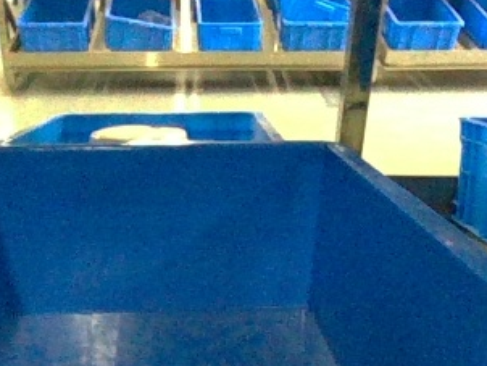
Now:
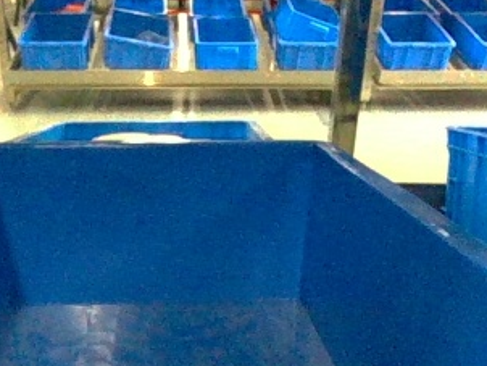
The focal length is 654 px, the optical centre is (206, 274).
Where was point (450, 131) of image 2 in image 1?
[463, 122]
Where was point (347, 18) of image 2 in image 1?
[357, 4]
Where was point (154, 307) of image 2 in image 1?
[156, 315]
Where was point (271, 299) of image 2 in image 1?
[279, 306]
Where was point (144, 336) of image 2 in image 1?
[146, 349]
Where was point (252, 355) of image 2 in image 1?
out of view
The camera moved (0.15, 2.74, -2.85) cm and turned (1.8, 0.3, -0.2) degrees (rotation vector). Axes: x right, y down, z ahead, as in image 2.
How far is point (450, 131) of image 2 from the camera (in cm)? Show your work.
In image 1: (463, 122)
Lens distortion: small
With the camera's turn undone = (463, 122) rotated by (-1.8, -0.3, 0.2) degrees = (458, 145)
Parallax in y = 145 − 131 = 14 px
Pixels from centre = 145 − 274 = -129 px
Depth = (focal length × move down − pixels from centre × move ahead) ÷ parallax = (654 × 2.74 − (-129) × (-2.85)) ÷ 14 = (1791.96 − 367.65) ÷ 14 = 1424.31 ÷ 14 = 101.7 cm
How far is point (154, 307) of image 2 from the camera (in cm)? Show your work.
In image 1: (156, 315)
Lens distortion: small
With the camera's turn undone = (156, 315) rotated by (-1.8, -0.3, 0.2) degrees = (152, 336)
Parallax in y = 336 − 307 = 29 px
Pixels from centre = 336 − 274 = 62 px
Depth = (focal length × move down − pixels from centre × move ahead) ÷ parallax = (654 × 2.74 − 62 × (-2.85)) ÷ 29 = (1791.96 − (-176.7)) ÷ 29 = 1968.66 ÷ 29 = 67.9 cm
